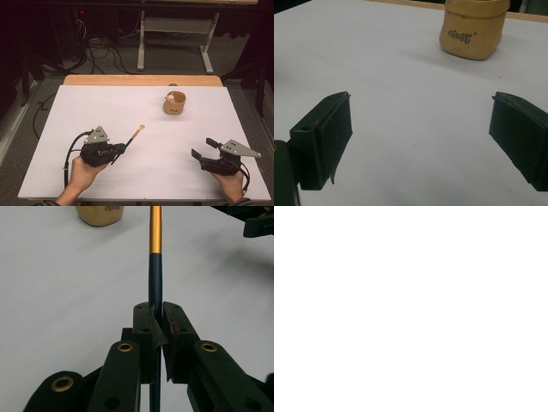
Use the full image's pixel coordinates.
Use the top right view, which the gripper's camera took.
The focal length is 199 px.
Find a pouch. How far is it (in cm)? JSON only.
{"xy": [475, 25], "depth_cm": 23.8}
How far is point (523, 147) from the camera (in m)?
0.079
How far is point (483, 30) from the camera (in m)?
0.240
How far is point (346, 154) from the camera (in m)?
0.179
